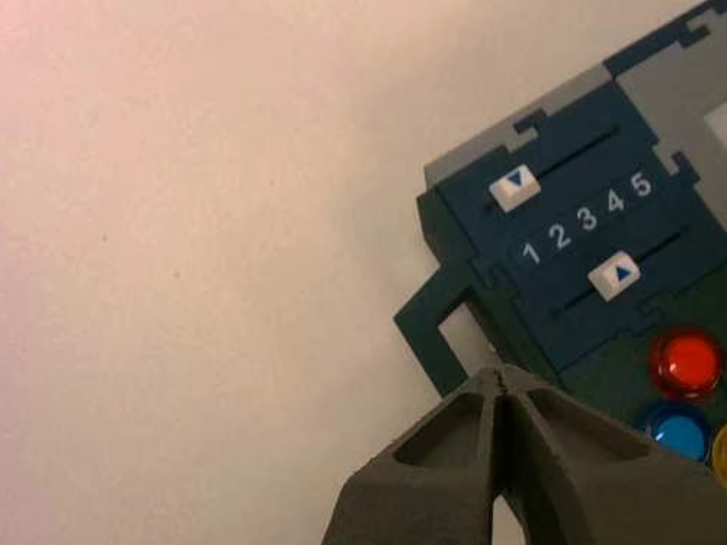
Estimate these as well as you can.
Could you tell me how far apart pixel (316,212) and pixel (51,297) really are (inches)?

5.6 inches.

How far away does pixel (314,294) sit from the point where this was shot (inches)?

13.1 inches.

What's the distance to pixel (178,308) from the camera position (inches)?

13.4 inches.

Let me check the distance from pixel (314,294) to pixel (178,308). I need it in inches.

2.8 inches.

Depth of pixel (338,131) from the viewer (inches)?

13.7 inches.

